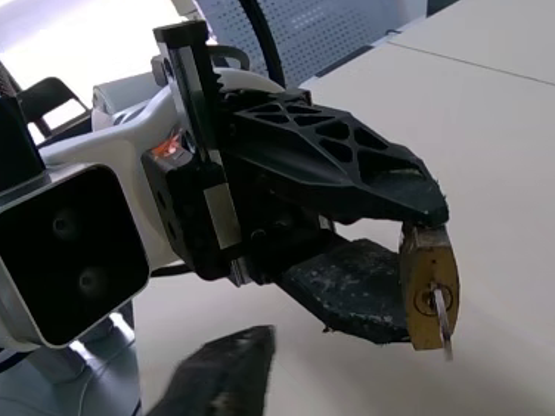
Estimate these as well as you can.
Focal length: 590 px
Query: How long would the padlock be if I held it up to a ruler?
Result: about 1.0 inches
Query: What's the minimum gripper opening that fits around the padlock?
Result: about 0.4 inches
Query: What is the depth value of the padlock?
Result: about 4.7 inches
